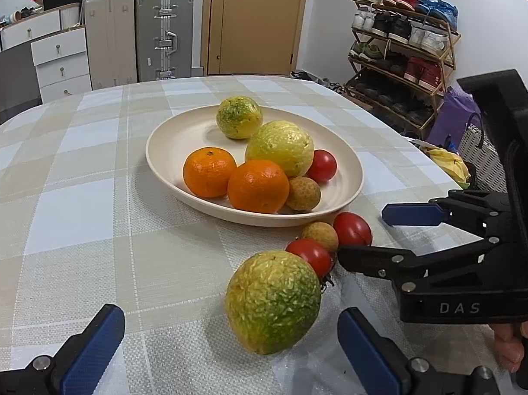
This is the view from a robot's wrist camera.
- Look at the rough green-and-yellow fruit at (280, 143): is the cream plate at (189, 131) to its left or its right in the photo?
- Left.
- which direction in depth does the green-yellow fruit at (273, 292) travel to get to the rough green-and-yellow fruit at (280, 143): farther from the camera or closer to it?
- Farther.
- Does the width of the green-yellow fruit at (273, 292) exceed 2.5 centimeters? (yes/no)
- Yes.
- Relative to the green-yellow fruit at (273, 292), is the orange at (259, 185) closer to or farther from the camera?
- Farther.
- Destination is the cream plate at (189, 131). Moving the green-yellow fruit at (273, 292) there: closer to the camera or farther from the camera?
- Farther.
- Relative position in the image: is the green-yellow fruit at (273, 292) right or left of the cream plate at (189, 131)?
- Right.
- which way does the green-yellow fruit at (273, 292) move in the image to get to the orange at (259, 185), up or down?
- Up.
